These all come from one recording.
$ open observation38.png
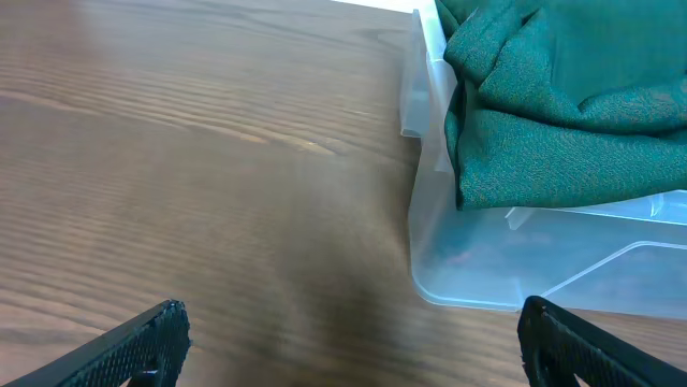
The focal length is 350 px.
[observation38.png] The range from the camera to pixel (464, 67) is 11.1 cm.
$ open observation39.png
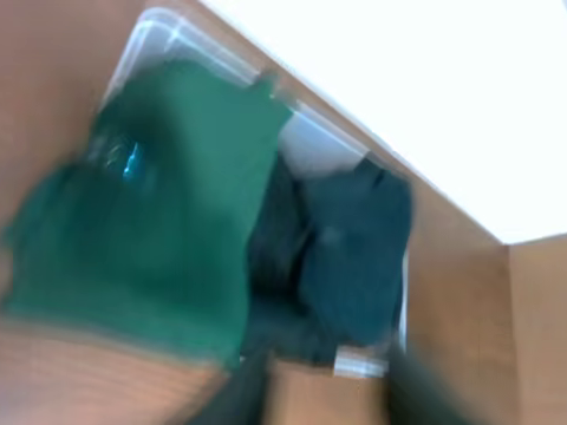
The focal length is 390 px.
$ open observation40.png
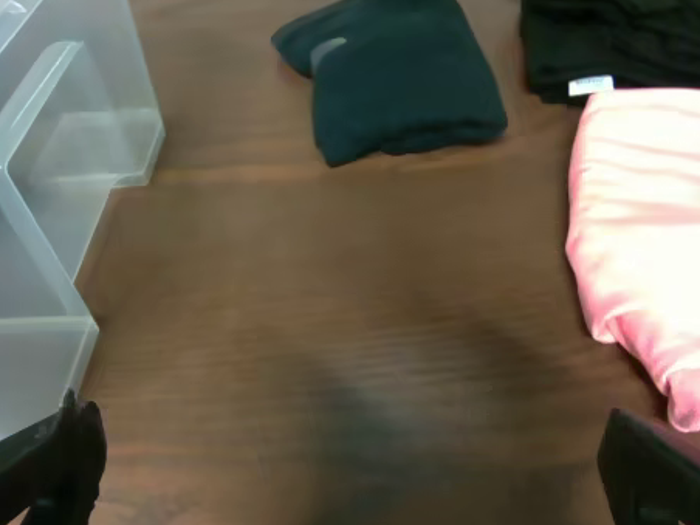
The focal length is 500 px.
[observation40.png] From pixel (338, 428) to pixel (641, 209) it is 16.9 cm.
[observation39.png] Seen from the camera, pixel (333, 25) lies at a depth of 59.5 cm.
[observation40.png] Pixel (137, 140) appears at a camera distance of 30.5 cm.
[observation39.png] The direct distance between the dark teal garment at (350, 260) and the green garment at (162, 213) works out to 20.6 cm.
